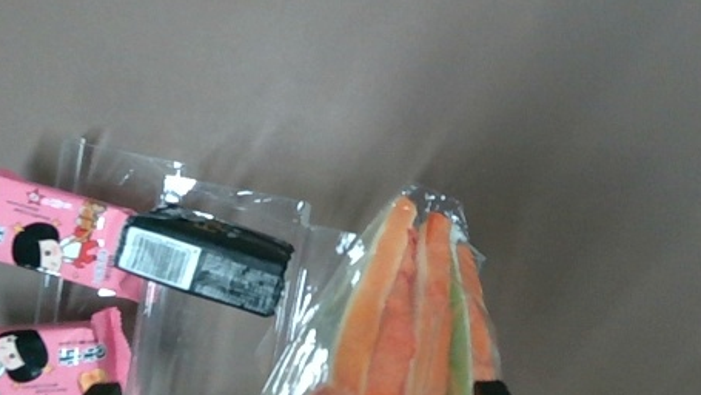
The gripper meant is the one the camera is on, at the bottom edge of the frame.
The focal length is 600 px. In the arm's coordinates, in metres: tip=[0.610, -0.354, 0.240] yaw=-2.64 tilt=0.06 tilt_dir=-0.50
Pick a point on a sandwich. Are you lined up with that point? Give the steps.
Sandwich: at (379, 384)
Going straight down, the gripper lands at: (312, 349)
Gap right in the image ≈ 0.020 m
Gap up in the image ≈ -0.002 m
Image right, in the arm's axes = (cos(yaw), sin(yaw)) = (cos(-2.64), sin(-2.64)) = (-0.877, -0.481)
Image up, in the arm's axes = (-sin(yaw), cos(yaw)) = (0.481, -0.877)
Move = gap right · image right + gap up · image up = 0.020 · (-0.877, -0.481) + (-0.002) · (0.481, -0.877) = (-0.019, -0.008) m
Goal = tip + move = (0.610, -0.354) + (-0.019, -0.008) = (0.591, -0.362) m
Distance to move = √((-0.019)² + (-0.008)²) = 0.021 m
Lined up (within 0.02 m)? 0.021 ≥ 0.02, so no
